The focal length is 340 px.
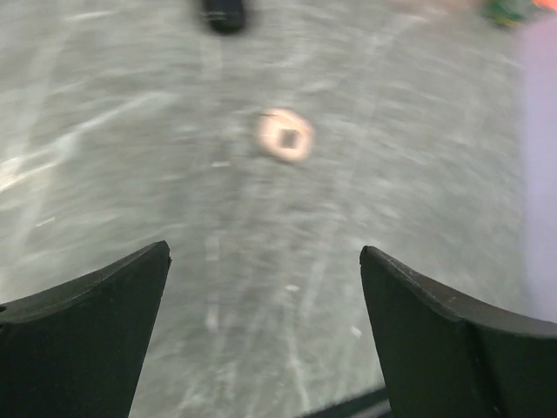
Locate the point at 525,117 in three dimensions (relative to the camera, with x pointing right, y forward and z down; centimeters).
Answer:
(47.6, 64.6, -18.1)

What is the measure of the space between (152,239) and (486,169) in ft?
1.769

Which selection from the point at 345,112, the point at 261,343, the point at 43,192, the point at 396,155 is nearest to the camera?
the point at 43,192

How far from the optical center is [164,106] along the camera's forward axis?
0.286 meters

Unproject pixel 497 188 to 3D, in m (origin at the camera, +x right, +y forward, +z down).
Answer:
(0.376, 0.576, -0.039)

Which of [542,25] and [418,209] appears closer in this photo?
[418,209]

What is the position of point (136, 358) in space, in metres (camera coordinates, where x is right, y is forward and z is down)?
(-0.049, 0.118, 0.051)

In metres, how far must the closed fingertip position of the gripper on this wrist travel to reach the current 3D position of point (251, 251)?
0.178

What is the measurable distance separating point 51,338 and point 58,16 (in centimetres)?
26.7

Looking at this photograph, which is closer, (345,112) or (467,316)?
(467,316)

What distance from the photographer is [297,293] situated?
35.2cm

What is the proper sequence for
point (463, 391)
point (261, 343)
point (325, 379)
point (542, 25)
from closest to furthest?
point (463, 391) → point (261, 343) → point (325, 379) → point (542, 25)

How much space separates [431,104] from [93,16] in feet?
1.396

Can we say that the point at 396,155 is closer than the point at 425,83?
Yes

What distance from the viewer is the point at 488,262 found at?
1.821ft

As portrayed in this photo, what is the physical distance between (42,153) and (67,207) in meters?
0.041

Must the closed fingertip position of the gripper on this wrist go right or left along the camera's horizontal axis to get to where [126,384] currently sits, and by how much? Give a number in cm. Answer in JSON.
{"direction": "left", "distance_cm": 4.4}

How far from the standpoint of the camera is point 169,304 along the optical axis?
0.284 metres

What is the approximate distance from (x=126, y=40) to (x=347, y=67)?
0.243 metres

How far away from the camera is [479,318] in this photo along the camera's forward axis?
0.071 m

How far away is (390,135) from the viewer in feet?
1.429

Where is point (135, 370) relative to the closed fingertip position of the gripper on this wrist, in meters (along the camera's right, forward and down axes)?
(-0.044, -0.032, 0.038)

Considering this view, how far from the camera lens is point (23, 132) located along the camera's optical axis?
0.235 m

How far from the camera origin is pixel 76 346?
8.3cm

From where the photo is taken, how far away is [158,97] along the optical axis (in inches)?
11.19

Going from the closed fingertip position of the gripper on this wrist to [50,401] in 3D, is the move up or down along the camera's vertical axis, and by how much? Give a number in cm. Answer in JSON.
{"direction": "down", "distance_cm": 2.5}

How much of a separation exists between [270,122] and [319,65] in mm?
105
